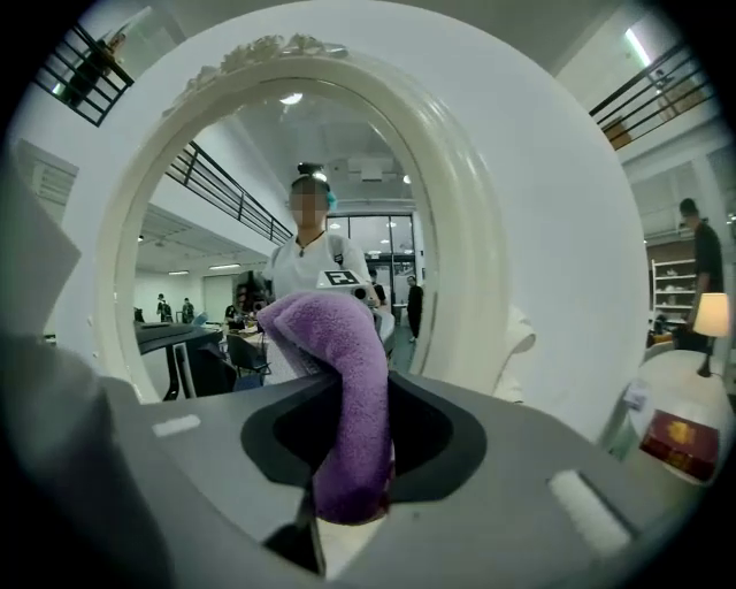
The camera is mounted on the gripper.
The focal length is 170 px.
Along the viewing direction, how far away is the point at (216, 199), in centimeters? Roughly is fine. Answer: 248
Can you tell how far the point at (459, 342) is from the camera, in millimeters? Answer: 119
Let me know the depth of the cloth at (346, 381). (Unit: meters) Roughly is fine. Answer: 0.09
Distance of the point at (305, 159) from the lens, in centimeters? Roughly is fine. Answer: 397
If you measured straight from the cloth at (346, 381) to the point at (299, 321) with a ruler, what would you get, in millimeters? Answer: 47
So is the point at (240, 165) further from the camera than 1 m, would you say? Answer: yes
